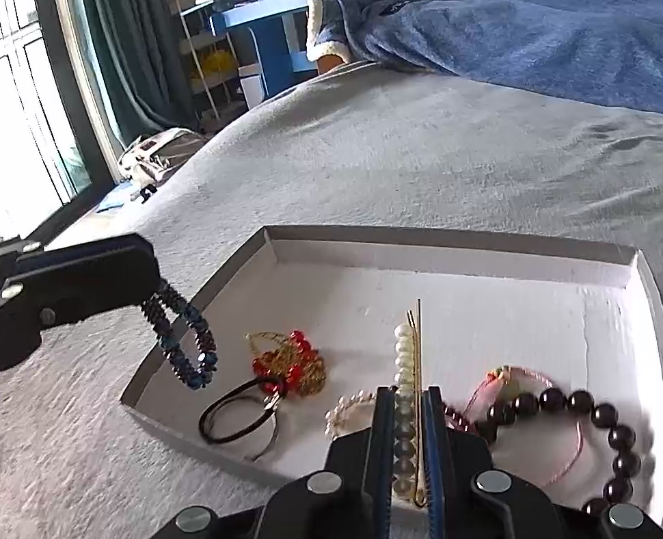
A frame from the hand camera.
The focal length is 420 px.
Which has more distance from the camera: the pearl hair pin at (407,358) or the blue blanket at (615,37)? -> The blue blanket.
How far are the blue blanket at (615,37) and the shallow grey tray at (659,317) from each other? -> Roughly 73.6 cm.
Where along the depth axis is the shallow grey tray at (659,317), counting from the camera? -> Roughly 17.6 cm.
Where along the depth axis is the red-and-gold ornament at (290,362), counting from the camera? -> Roughly 25.4 cm.
